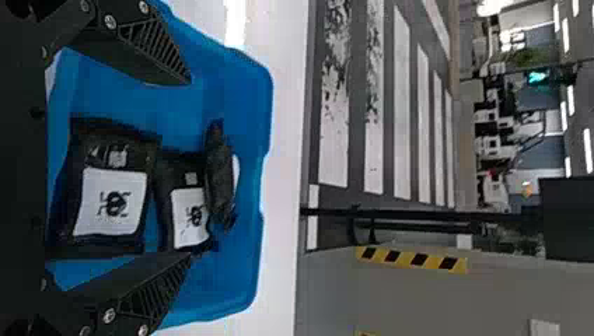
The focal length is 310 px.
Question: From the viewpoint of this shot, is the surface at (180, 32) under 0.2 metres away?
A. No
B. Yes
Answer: A

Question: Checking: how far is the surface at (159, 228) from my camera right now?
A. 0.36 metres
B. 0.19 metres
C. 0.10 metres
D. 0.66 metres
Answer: A

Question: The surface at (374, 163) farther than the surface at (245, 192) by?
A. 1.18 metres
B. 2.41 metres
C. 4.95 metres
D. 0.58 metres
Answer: B

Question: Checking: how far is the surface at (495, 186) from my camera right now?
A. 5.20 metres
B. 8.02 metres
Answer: B

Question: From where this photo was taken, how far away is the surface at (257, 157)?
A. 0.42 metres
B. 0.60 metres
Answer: A

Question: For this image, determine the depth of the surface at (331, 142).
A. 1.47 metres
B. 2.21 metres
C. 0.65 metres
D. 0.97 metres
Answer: B

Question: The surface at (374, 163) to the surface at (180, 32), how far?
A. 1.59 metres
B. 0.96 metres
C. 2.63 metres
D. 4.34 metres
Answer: C

